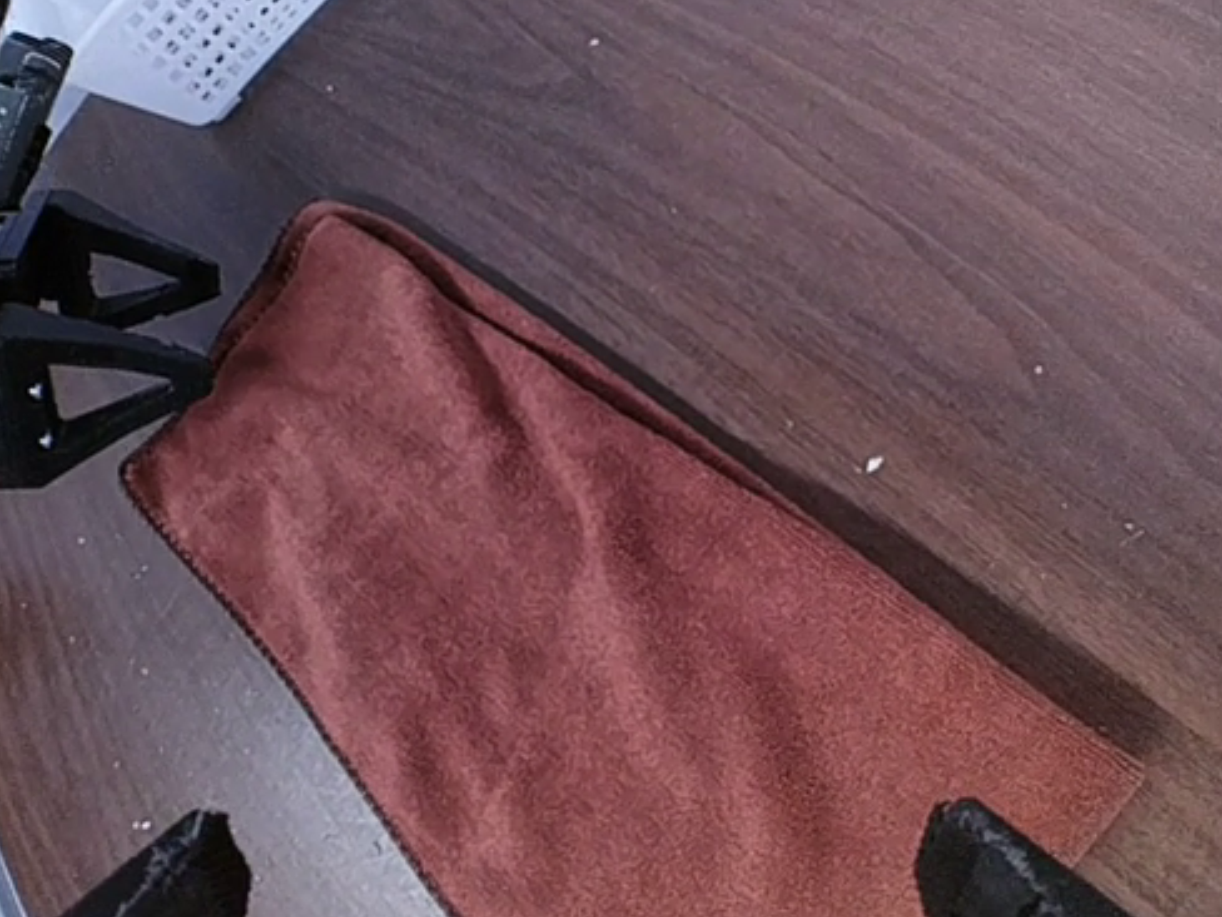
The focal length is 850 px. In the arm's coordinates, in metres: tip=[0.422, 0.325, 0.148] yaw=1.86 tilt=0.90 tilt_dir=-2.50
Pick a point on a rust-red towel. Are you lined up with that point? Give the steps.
Rust-red towel: at (662, 735)
Where the gripper would land if it went straight down: (776, 805)
Offset right in the picture ≈ -0.029 m
Offset up in the picture ≈ 0.020 m
Picture right, in the arm's axes = (cos(yaw), sin(yaw)) = (cos(1.86), sin(1.86)) = (-0.285, 0.958)
Picture up, in the arm's axes = (-sin(yaw), cos(yaw)) = (-0.958, -0.285)
Move = offset right × picture right + offset up × picture up = -0.029 × (-0.285, 0.958) + 0.020 × (-0.958, -0.285) = (-0.011, -0.033) m
Goal = tip + move = (0.422, 0.325) + (-0.011, -0.033) = (0.411, 0.292) m
Distance to move = √((-0.011)² + (-0.033)²) = 0.035 m
Lined up (within 0.02 m)? 0.035 ≥ 0.02, so no
